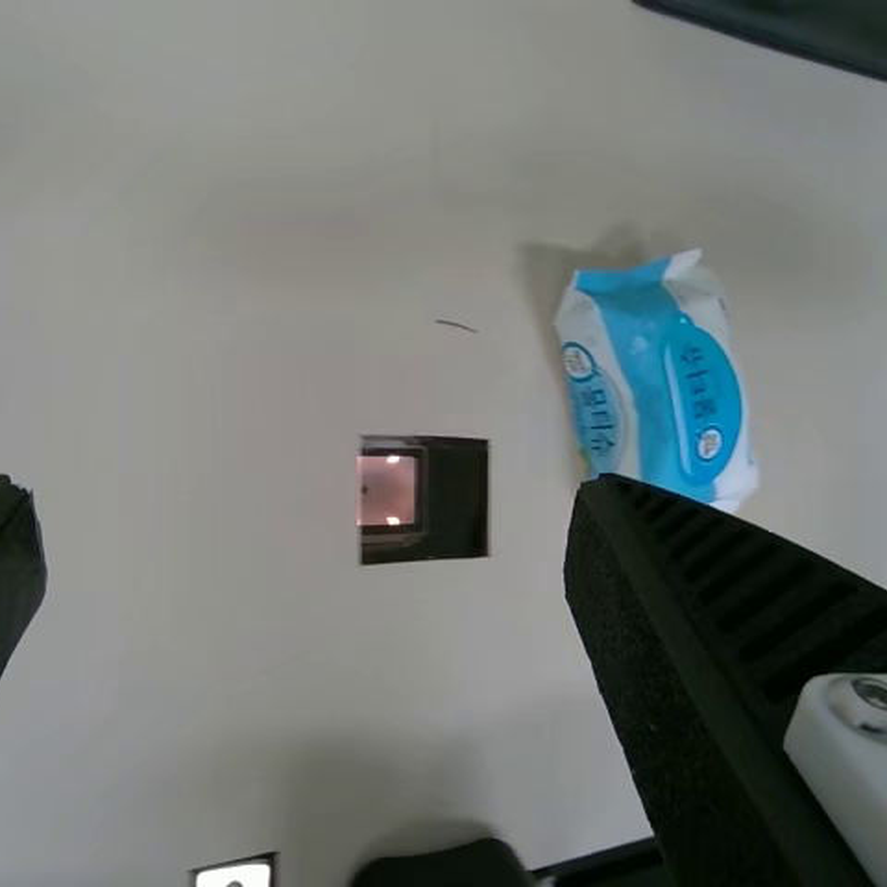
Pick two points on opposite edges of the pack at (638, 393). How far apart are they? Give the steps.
True size ~ 8.1 cm
Edge pixels: (570, 406), (737, 376)
Size in pixels = sqrt((737 - 570)**2 + (406 - 376)**2) = 170 px
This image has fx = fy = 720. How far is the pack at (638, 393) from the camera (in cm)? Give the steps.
Depth = focal length * true size / size in pixels = 720 * 8.1 / 170 = 34.3 cm
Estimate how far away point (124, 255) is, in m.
0.30
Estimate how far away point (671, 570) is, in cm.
8.9
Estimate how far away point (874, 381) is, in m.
0.49
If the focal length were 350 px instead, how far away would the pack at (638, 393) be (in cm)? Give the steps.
Depth = focal length * true size / size in pixels = 350 * 8.1 / 170 = 16.7 cm
